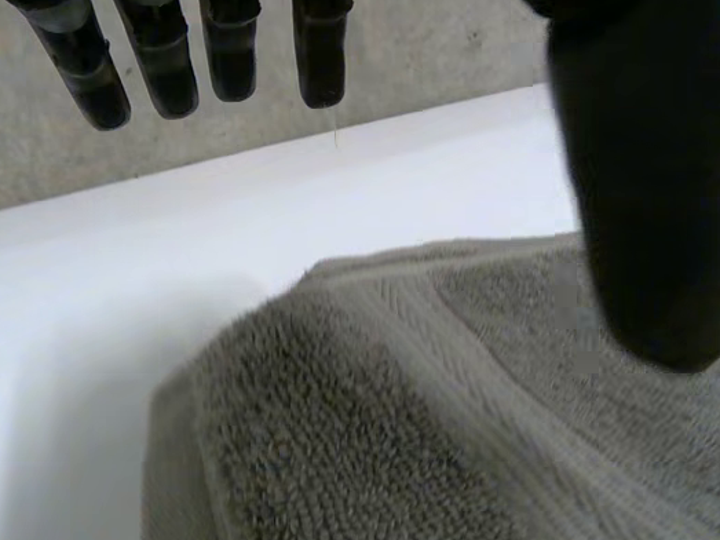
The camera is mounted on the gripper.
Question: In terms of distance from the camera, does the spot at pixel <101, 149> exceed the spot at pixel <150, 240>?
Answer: Yes.

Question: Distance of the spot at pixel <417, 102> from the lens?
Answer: Roughly 26.8 inches.

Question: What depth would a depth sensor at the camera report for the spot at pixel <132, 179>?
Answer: Roughly 21.3 inches.

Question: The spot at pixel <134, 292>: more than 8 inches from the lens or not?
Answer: Yes.

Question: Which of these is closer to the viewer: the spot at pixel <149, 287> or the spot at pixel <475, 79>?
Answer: The spot at pixel <149, 287>.

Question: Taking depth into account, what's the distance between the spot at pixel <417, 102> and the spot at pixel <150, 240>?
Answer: Roughly 16.5 inches.

